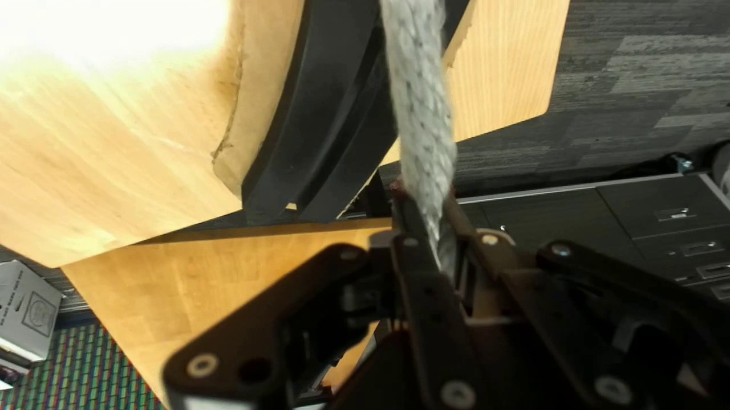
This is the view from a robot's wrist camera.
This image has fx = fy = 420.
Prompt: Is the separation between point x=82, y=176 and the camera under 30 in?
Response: yes

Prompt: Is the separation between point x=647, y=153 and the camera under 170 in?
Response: yes

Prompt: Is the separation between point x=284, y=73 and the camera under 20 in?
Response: yes

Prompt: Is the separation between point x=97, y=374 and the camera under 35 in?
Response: no

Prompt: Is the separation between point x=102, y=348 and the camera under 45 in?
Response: no

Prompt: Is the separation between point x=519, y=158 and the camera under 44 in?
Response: no

